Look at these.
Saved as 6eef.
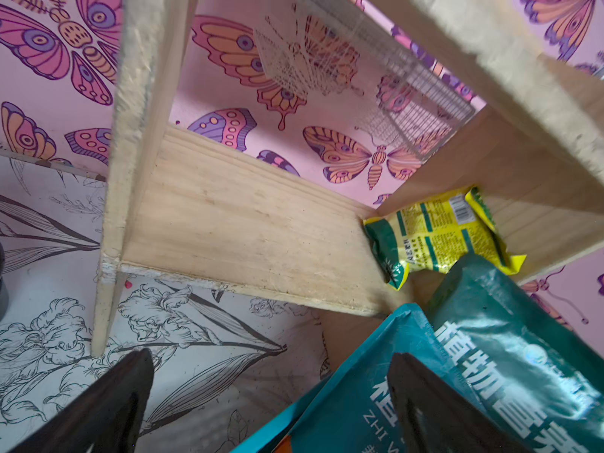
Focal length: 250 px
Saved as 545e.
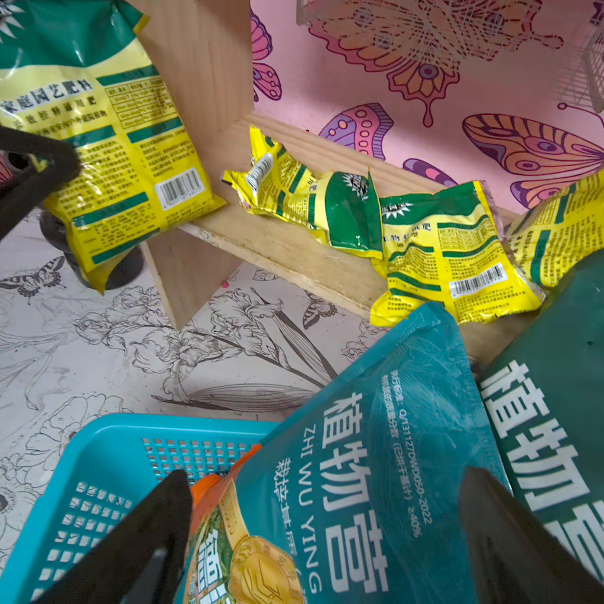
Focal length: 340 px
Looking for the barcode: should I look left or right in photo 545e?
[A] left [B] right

[A] left

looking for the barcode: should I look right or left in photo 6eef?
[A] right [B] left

[A] right

